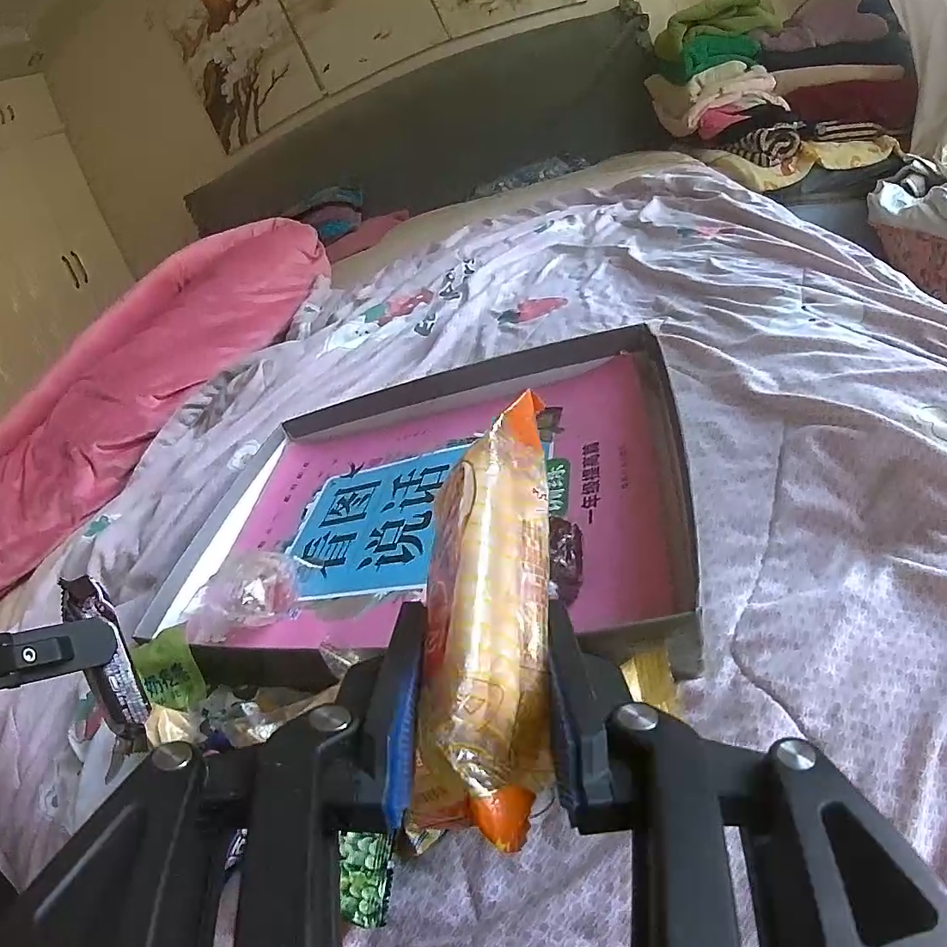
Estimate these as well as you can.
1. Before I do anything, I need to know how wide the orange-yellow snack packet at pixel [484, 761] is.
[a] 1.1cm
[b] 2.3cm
[b] 2.3cm
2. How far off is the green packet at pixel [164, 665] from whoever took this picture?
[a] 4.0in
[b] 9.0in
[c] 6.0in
[b] 9.0in
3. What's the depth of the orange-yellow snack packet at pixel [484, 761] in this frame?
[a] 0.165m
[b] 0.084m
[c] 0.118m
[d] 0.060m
[b] 0.084m
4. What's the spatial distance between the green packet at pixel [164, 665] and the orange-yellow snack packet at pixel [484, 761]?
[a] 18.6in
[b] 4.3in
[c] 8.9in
[c] 8.9in
